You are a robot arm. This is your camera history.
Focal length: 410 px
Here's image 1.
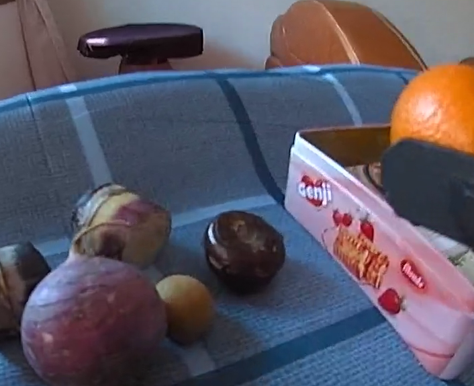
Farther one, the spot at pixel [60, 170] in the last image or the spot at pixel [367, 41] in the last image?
spot at pixel [367, 41] in the last image
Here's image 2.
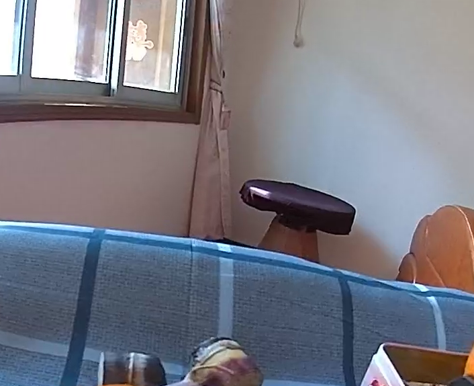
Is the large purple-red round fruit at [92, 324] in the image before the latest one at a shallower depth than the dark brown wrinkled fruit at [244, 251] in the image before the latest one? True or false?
true
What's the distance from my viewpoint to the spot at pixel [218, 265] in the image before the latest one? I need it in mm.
183
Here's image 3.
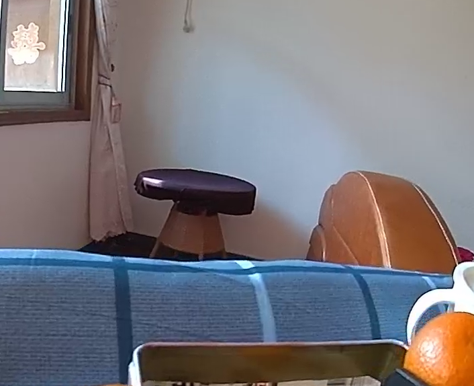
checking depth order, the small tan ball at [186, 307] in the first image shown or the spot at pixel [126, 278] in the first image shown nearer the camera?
spot at pixel [126, 278] in the first image shown
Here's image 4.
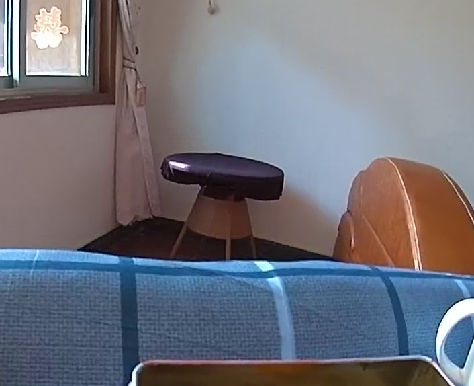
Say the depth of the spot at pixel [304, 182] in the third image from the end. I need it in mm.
2528
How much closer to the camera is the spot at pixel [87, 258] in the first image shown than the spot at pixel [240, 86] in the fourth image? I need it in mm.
2233
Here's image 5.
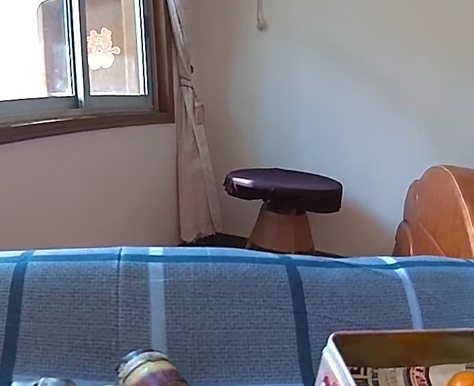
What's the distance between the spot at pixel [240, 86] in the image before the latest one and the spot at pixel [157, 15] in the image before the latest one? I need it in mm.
666
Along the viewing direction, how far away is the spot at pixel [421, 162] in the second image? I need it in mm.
2281
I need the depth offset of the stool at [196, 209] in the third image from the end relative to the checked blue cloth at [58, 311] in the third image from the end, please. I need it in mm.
1742
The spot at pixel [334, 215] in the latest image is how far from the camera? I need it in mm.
2475
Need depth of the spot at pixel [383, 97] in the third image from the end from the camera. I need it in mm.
2277
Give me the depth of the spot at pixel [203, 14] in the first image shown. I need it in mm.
2253
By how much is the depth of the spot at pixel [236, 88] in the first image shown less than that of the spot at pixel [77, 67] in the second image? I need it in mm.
1250
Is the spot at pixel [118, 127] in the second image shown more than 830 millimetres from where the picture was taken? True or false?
true
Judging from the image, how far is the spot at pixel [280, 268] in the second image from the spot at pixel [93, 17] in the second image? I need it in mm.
1594
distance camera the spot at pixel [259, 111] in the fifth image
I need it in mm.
2494
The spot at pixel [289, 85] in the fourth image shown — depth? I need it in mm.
2312
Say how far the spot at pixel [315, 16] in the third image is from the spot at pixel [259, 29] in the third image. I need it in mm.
343
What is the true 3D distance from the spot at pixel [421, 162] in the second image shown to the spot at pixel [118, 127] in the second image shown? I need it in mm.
1698
